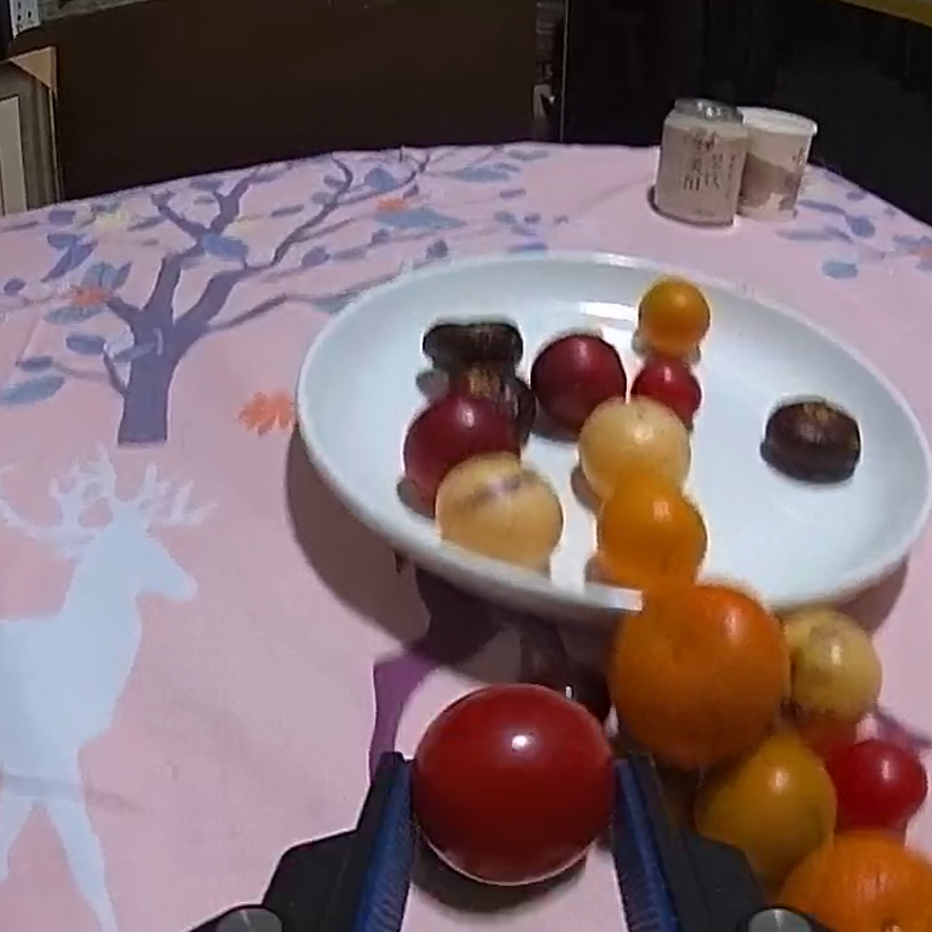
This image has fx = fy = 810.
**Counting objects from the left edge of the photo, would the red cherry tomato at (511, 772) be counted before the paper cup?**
yes

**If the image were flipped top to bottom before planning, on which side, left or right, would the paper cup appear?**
right

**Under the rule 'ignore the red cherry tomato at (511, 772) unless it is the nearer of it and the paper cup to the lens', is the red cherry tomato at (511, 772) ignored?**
no

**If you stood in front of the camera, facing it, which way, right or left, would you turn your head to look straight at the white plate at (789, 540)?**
left

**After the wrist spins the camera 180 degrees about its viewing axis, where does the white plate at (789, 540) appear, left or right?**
left

